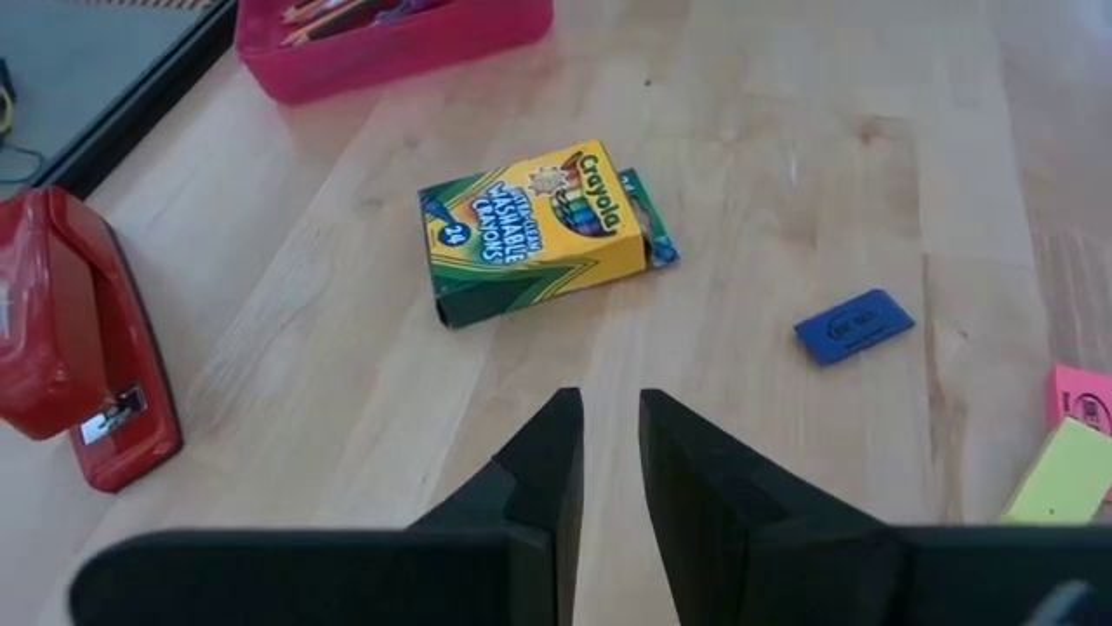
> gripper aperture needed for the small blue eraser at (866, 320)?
0.022 metres
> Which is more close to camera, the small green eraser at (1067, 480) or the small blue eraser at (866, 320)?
The small green eraser
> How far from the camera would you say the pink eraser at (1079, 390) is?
0.211 metres
